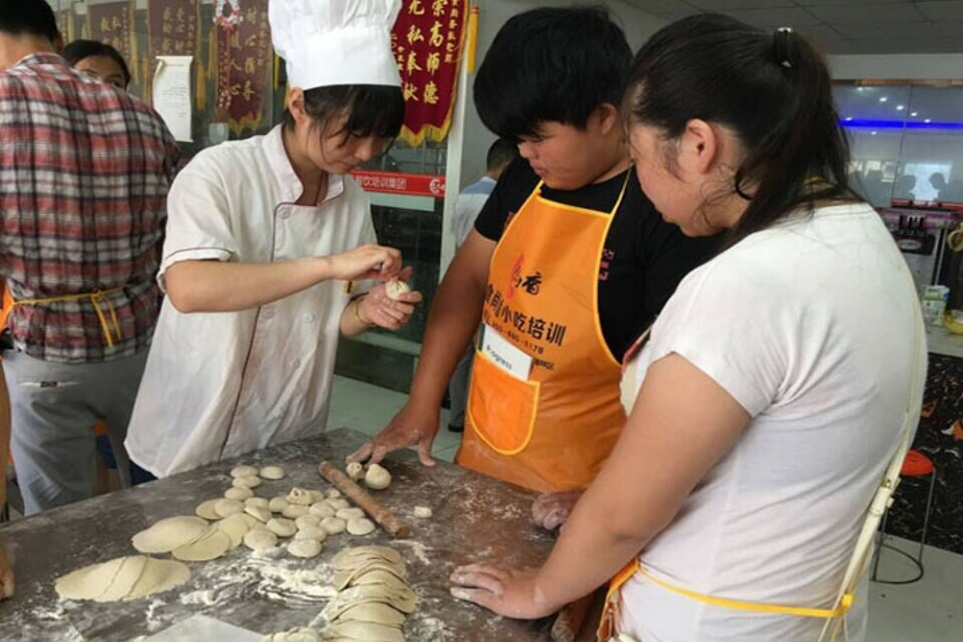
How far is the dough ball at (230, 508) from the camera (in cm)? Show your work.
Endpoints: (215, 511), (241, 502)
Physical size ≈ 4.6 cm
Size in the image = √((241 - 215)² + (511 - 502)²) = 28 px
Focal length ≈ 710 px
Depth = focal length × physical size / size in the image = 710 × 4.6 / 28 = 116.6 cm
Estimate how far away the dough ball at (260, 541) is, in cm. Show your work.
Endpoints: (243, 539), (277, 540)
Physical size ≈ 5.1 cm
Size in the image = √((277 - 243)² + (540 - 539)²) = 34 px
Depth = focal length × physical size / size in the image = 710 × 5.1 / 34 = 106.5 cm
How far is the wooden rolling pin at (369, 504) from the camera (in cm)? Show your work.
Endpoints: (320, 463), (406, 537)
Physical size ≈ 19.0 cm
Size in the image = √((406 - 320)² + (537 - 463)²) = 113 px
Depth = focal length × physical size / size in the image = 710 × 19.0 / 113 = 119.4 cm
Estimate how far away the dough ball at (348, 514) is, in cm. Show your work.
Endpoints: (335, 515), (363, 512)
Physical size ≈ 4.6 cm
Size in the image = √((363 - 335)² + (515 - 512)²) = 28 px
Depth = focal length × physical size / size in the image = 710 × 4.6 / 28 = 116.6 cm
